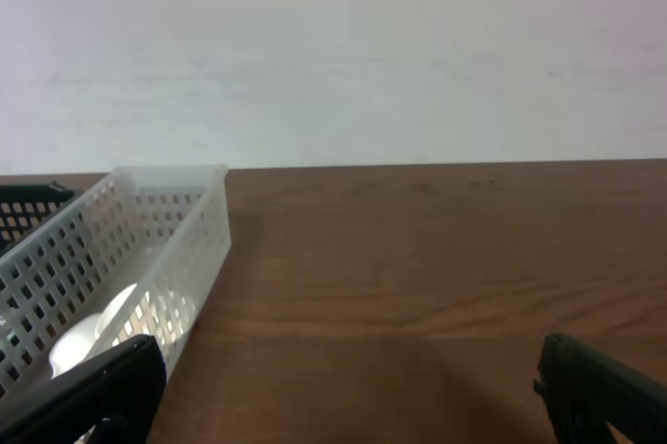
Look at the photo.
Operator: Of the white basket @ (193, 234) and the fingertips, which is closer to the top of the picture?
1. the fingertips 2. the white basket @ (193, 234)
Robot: 2.
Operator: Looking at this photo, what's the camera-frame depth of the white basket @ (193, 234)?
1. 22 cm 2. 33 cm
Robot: 2.
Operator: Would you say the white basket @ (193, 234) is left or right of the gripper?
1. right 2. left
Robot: 2.
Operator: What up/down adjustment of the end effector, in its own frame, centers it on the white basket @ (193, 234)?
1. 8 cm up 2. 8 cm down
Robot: 2.
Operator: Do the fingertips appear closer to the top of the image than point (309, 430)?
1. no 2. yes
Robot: 2.
